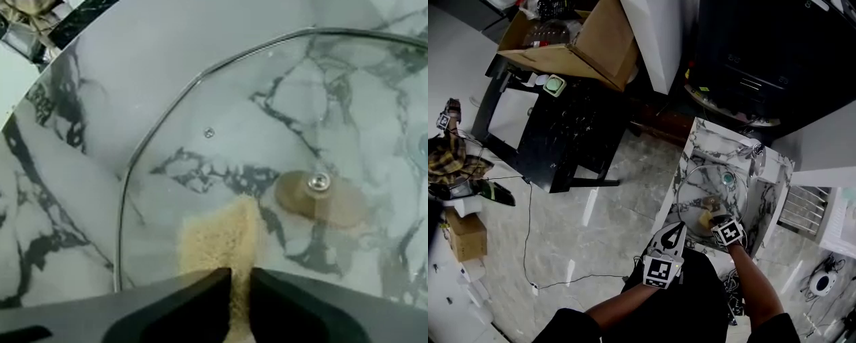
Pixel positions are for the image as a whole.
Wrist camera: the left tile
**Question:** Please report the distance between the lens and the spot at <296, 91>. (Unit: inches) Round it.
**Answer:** Close to 9 in.

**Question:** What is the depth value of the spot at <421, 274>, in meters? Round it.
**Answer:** Roughly 0.09 m from the viewpoint.

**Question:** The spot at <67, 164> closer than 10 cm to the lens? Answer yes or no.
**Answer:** no

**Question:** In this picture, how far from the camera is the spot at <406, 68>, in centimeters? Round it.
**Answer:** 14 cm, roughly.

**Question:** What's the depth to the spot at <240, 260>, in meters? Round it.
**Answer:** Estimated at 0.11 m.

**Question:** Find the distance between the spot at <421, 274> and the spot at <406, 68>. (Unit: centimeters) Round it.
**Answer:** That's roughly 19 cm.

